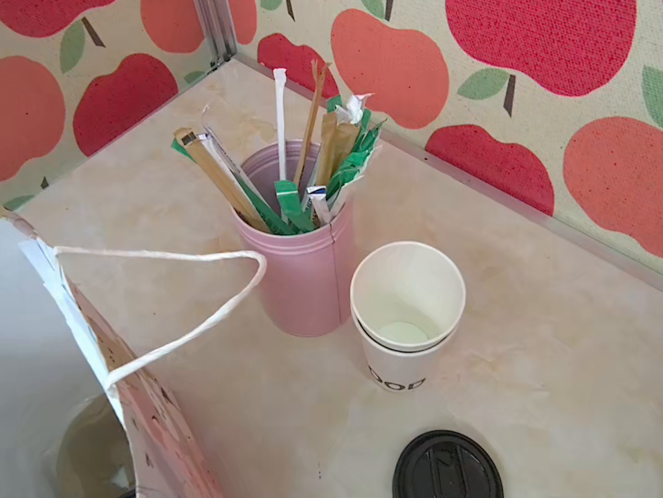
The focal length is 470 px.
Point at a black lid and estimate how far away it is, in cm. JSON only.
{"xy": [446, 479], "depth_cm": 37.9}
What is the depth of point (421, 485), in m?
0.38
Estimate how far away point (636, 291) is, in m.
0.49
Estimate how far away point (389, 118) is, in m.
0.66
